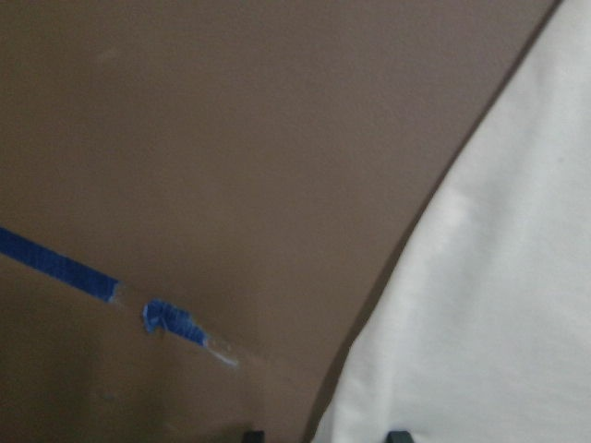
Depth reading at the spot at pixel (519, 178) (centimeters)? Close to 12.4 centimeters.
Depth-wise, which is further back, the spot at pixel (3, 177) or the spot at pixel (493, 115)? I think the spot at pixel (3, 177).
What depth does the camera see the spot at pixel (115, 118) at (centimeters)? It's roughly 14.0 centimeters from the lens.
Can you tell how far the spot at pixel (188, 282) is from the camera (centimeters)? I'd estimate 14.9 centimeters.
